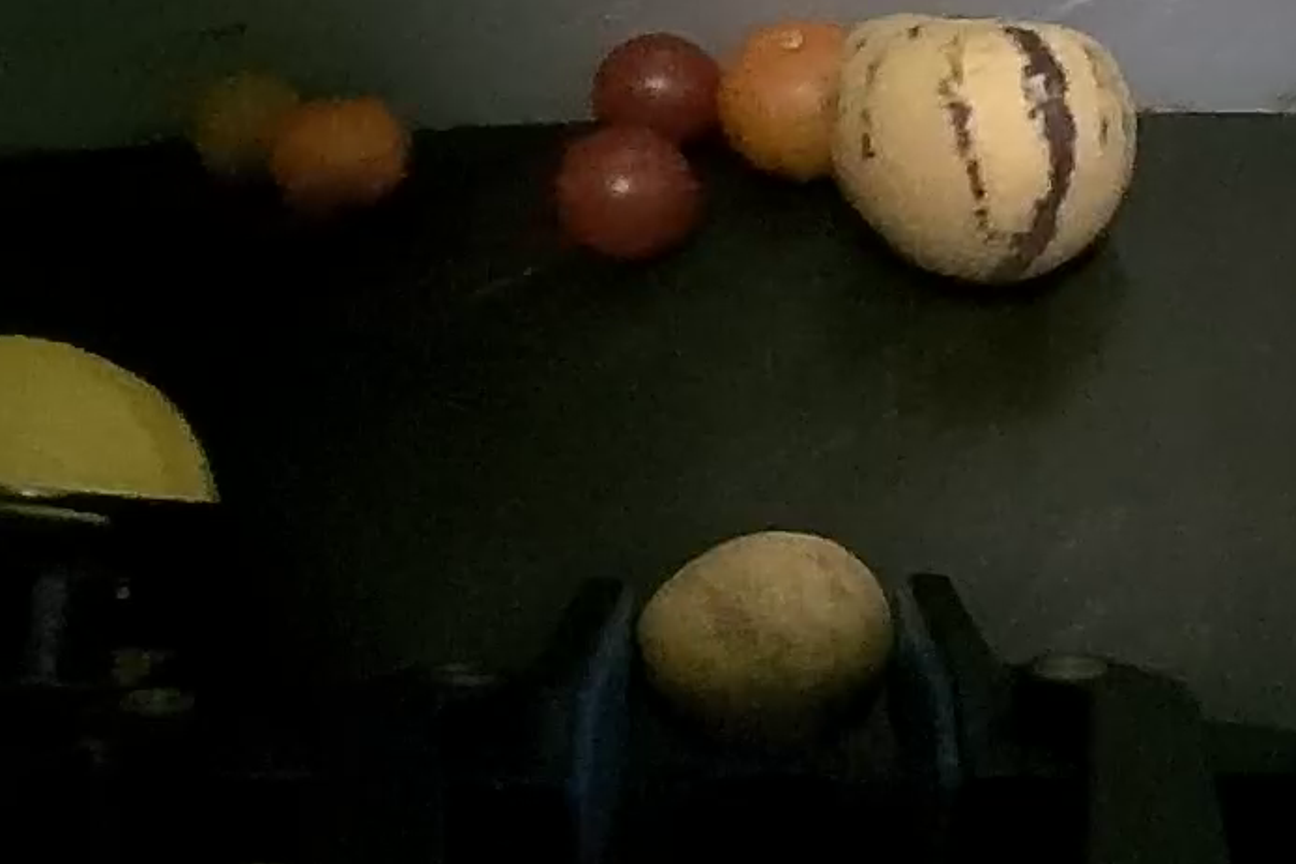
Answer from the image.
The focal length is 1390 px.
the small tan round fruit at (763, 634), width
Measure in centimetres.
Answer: 2.6 centimetres
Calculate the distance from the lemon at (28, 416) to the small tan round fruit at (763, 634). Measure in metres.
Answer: 0.103 metres
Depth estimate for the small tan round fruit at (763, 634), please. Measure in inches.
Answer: 5.4 inches
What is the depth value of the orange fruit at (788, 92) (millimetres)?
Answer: 246 millimetres
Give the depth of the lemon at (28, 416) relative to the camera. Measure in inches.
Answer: 6.5 inches
